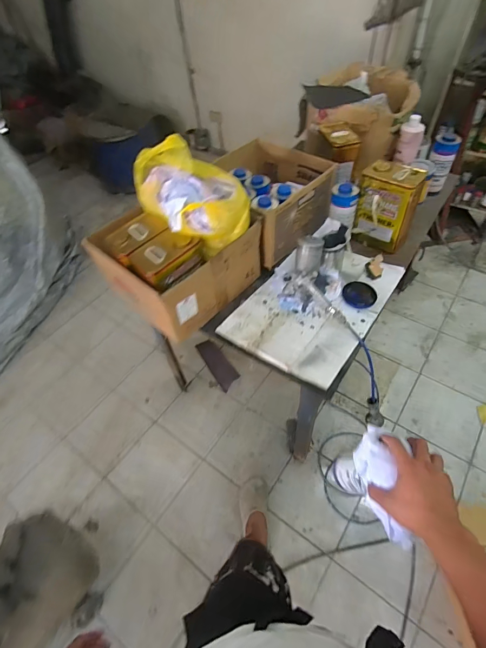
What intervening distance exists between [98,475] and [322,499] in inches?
36.63

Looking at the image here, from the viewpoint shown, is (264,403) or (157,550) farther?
(264,403)

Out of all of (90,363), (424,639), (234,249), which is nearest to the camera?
(234,249)

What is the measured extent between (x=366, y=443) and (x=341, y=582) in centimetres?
92.0

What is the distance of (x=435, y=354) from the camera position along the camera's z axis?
1662mm

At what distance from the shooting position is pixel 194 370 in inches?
66.93

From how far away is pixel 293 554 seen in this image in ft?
3.95

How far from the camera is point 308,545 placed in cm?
122.0

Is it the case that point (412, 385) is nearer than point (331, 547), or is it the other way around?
point (331, 547)

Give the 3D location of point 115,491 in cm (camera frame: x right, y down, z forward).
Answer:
(-52.3, 68.4, 137.4)

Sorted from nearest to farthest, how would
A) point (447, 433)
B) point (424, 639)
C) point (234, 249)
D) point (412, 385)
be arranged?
point (234, 249) < point (424, 639) < point (447, 433) < point (412, 385)

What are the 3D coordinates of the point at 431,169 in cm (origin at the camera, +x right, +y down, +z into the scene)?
(69.6, -57.2, 124.1)

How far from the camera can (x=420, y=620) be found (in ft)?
3.49

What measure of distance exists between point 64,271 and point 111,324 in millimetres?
498

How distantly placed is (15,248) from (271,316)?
150.6 centimetres

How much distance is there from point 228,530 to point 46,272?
1.62m

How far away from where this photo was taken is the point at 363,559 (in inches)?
46.36

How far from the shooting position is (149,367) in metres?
1.75

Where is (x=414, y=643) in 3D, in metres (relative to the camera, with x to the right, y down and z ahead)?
(0.535, 0.996, 1.048)

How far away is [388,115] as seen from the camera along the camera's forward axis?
121.1 cm

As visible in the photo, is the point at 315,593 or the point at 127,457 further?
the point at 127,457

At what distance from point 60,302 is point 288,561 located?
1855 mm

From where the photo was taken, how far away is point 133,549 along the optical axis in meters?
1.24
